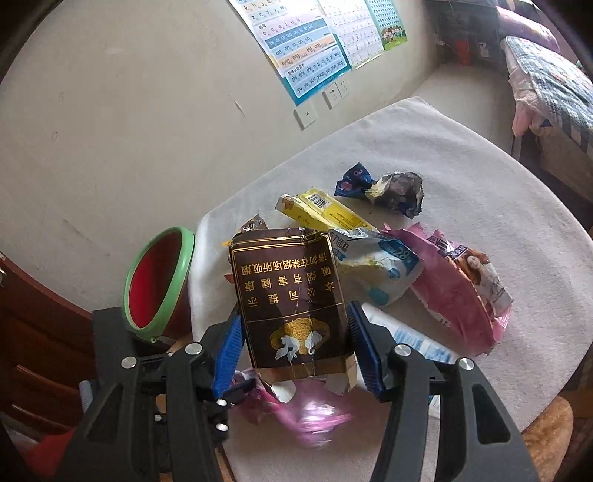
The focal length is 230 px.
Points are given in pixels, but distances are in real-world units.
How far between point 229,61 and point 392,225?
0.656 metres

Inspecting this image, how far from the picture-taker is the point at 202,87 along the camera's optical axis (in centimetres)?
48.3

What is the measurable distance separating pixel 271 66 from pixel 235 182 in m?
0.424

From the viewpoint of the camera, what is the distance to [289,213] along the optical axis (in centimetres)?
27.1

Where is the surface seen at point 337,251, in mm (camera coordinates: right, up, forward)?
(36, -1, 202)

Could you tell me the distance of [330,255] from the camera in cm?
10.5

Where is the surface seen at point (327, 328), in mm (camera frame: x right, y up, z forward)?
(14, -36, 100)

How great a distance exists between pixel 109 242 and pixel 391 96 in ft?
4.873

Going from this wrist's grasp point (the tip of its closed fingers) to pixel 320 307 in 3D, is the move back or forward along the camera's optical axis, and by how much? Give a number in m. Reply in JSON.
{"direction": "back", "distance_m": 0.026}

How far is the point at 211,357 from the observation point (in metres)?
0.072

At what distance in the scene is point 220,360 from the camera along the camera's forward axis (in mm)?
72

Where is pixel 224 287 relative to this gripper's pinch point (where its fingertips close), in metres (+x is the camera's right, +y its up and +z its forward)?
(-0.108, -0.019, 0.192)

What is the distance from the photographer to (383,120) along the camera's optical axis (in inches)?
14.42

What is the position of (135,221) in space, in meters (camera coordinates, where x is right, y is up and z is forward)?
(-0.461, 0.080, 0.531)

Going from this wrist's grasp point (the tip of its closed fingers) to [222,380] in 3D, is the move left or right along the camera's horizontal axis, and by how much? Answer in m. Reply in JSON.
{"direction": "left", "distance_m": 0.028}

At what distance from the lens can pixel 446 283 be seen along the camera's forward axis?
15.8 centimetres

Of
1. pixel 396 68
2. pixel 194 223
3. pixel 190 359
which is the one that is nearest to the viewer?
pixel 190 359

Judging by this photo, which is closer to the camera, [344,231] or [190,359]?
[190,359]

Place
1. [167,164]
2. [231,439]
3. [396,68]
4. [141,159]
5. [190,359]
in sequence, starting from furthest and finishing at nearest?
[396,68]
[167,164]
[141,159]
[231,439]
[190,359]

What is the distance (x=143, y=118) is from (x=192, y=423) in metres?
0.659

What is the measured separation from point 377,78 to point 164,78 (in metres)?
1.021

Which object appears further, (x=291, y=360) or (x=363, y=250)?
(x=363, y=250)

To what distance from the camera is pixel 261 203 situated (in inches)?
15.09

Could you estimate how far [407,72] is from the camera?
1.020 metres

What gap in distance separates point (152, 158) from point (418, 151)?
618 mm

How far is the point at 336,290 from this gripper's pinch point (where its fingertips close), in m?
0.036

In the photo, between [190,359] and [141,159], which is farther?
[141,159]
